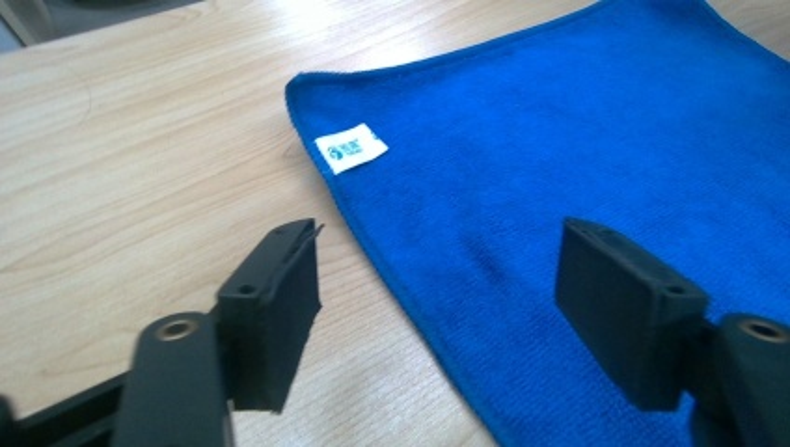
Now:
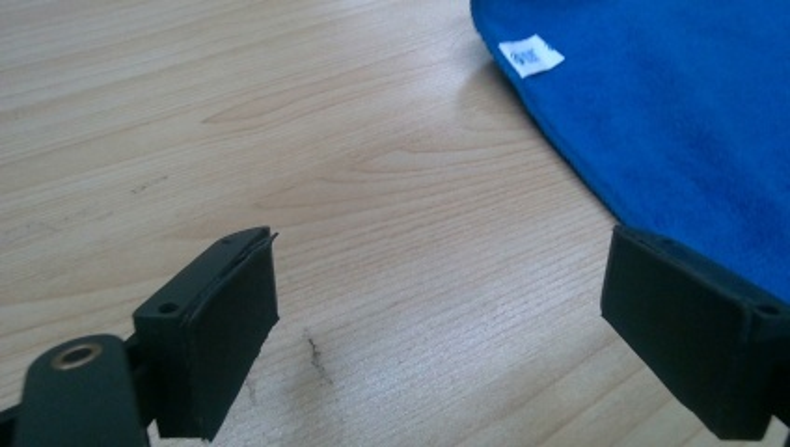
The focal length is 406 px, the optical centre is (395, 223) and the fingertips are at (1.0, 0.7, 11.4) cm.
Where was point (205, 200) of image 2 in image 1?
out of view
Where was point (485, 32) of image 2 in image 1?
[302, 127]
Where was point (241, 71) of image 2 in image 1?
[57, 204]
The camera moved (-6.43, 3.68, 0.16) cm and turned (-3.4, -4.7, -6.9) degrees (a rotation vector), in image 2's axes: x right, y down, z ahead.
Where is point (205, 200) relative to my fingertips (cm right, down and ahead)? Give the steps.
Same point in image 1: out of view, so can't triangulate
Depth by eye ≈ 15.7 cm
Right of the camera = (x - centre x) · depth / focal length = (205 - 395) · 15.7 / 406 = -7.3 cm
Down from the camera = (y - centre y) · depth / focal length = (200 - 223) · 15.7 / 406 = -0.9 cm
Offset = (right, down, depth) - fingertips = (-7.3, -0.9, 15.7) - (1.0, 0.7, 11.4) = (-8.3, -1.6, 4.3) cm
Would the fingertips close on that exact spot? no
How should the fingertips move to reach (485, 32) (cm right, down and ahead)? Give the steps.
Same point in image 1: (302, 127)
Lens distortion: small
Corrected for the turn = (302, 127) rotated by (3.4, 4.7, 6.9) degrees = (349, 94)
Shift in x = 349 - 485 = -136 px
Pixels from centre = 349 - 395 = -46 px
Depth = (focal length · move right - pixels from centre · move ahead) / shift = (406 · (-6.43) - (-46) · 0.16) / (-136) = (-2610.58 - (-7.36)) / (-136) = -2603.22 / (-136) = 19.1 cm
Right of the camera = (x - centre x) · depth / focal length = (485 - 395) · 19.1 / 406 = 4.2 cm
Down from the camera = (y - centre y) · depth / focal length = (32 - 223) · 19.1 / 406 = -9.0 cm
Offset = (right, down, depth) - fingertips = (4.2, -9.0, 19.1) - (1.0, 0.7, 11.4) = (3.2, -9.7, 7.7) cm
Would the fingertips close on that exact spot? no
